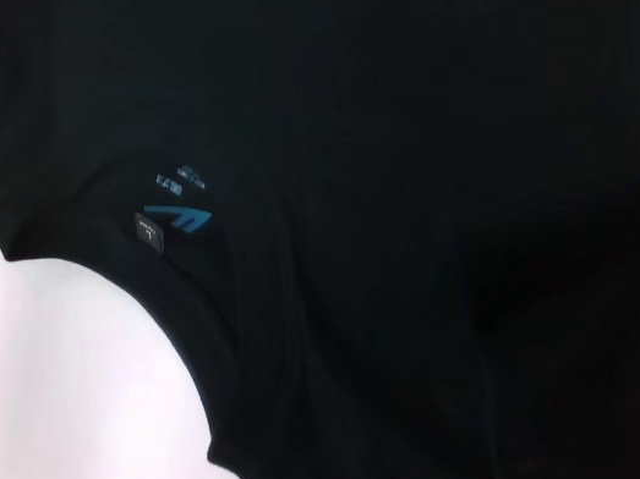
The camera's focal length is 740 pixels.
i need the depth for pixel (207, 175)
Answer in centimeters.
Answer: Approximately 30.3 centimeters
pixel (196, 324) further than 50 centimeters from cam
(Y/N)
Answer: N
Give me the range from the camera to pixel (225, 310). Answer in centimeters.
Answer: Approximately 28.7 centimeters
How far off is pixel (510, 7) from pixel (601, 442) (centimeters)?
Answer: Approximately 12.7 centimeters
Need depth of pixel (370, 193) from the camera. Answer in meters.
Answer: Approximately 0.249 meters
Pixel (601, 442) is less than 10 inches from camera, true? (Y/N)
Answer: Y
